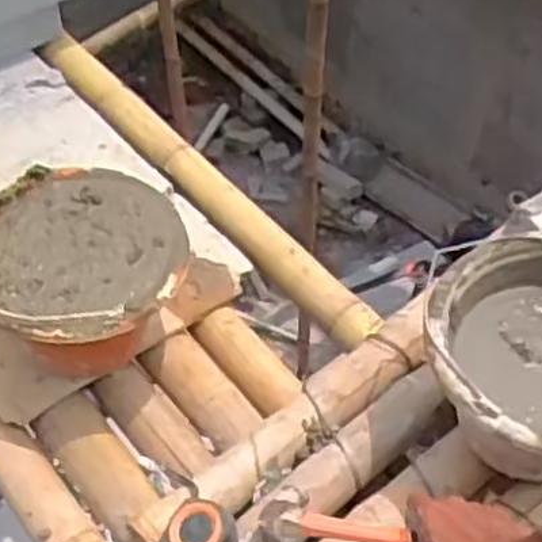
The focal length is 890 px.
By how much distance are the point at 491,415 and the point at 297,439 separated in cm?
24.0

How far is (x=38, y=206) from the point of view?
102.2 cm

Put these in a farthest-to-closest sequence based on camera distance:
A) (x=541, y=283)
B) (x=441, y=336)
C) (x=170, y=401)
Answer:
(x=170, y=401) → (x=541, y=283) → (x=441, y=336)

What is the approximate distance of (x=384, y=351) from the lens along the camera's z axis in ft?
3.403

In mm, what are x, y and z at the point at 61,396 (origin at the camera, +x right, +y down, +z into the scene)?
(-255, 152, 1056)

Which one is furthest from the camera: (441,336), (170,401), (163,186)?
(163,186)

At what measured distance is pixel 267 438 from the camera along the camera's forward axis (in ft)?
3.161

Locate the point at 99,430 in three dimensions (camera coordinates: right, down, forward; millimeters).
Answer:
(-208, 193, 1053)

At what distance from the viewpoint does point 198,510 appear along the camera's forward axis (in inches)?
34.08

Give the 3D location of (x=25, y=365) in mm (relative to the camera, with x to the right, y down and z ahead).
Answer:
(-297, 113, 1045)

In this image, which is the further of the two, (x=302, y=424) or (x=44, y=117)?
(x=44, y=117)

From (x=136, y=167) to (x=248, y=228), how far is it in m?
0.186

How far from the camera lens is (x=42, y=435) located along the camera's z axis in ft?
3.414

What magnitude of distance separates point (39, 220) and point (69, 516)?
0.343 metres

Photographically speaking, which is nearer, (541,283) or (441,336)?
(441,336)

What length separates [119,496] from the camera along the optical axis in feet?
3.235

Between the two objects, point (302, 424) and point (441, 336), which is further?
point (302, 424)

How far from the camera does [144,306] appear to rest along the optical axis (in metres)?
0.944

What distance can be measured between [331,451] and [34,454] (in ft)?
1.172

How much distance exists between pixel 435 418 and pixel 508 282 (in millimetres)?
173

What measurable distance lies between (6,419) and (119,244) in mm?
258

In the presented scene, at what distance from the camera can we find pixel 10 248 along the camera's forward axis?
0.987 m

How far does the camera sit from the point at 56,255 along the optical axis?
3.237 feet
